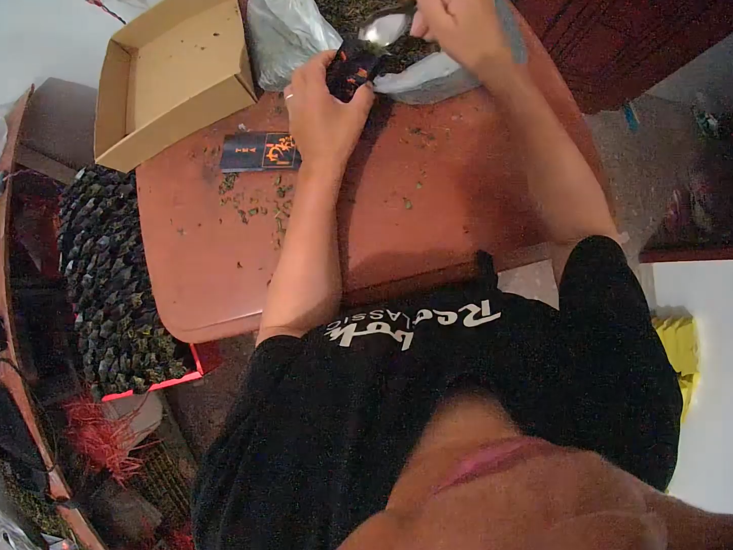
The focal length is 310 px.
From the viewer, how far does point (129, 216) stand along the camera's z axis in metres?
0.474

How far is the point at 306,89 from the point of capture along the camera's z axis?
0.933 feet

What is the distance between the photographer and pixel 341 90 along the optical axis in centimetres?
31.7

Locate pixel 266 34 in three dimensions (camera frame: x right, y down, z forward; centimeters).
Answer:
(-13.1, -33.4, 31.9)

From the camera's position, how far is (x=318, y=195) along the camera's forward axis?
320mm

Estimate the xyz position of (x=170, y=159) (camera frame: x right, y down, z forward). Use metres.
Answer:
(-0.313, -0.191, 0.407)

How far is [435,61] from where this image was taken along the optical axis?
1.068 ft

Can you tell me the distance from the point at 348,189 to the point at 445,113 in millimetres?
180

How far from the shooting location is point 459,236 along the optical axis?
0.390 meters

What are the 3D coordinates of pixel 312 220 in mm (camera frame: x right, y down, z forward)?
(-57, -58, 328)

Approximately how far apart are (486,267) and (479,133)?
188 mm

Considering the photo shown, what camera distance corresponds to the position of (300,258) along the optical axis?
0.336 meters

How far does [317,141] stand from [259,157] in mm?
123

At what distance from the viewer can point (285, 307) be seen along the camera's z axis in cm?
34.1

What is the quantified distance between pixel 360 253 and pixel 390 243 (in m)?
0.040

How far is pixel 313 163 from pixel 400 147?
0.137 metres

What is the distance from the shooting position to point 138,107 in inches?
15.59
